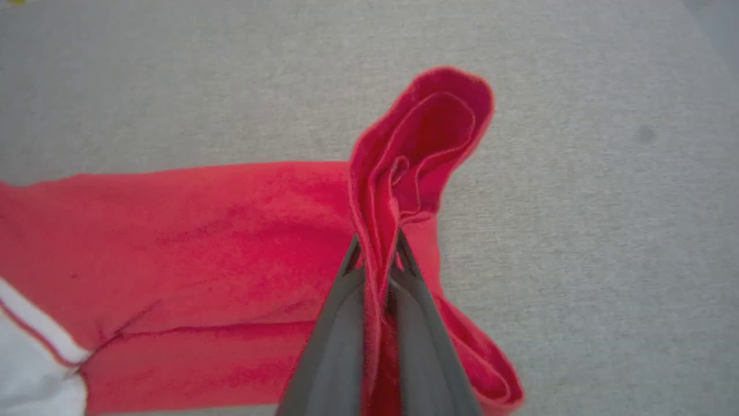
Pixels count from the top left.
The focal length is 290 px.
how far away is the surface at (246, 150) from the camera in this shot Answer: 18.7 cm
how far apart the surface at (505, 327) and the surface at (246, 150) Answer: 18.7 cm
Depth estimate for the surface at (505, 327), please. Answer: 15.0 cm
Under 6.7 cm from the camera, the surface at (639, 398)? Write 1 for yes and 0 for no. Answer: 0
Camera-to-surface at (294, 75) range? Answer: 20.7 cm
